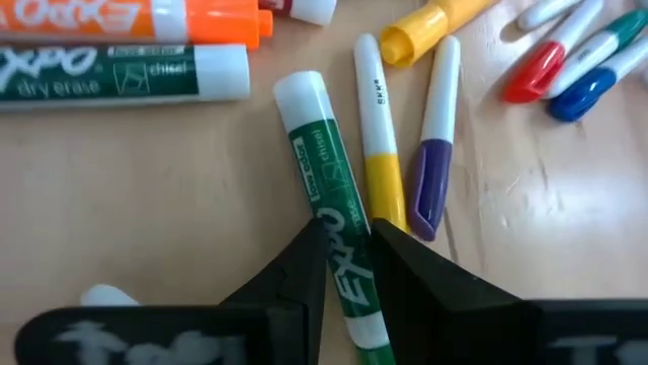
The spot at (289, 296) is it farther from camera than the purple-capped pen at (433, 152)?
no
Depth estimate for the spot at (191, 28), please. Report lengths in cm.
9.5 cm
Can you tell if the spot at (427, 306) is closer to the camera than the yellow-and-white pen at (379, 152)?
yes
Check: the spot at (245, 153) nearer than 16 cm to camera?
yes
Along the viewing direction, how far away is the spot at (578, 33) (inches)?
5.3 in
